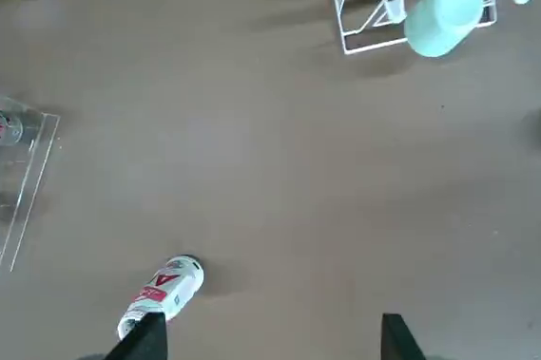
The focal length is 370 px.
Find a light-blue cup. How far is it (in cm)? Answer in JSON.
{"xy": [441, 20], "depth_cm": 40.5}
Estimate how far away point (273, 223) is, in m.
0.607
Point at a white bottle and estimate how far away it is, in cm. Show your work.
Location: (175, 283)
Endpoints: (144, 286), (176, 314)
Apparent size = √((176 - 144)² + (314 - 286)²) = 43 px
Actual size ≈ 6.1 cm
Distance = focal length · actual size / apparent size = 370 · 6.1 / 43 = 52.5 cm
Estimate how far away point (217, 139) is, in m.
0.588
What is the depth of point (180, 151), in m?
0.592
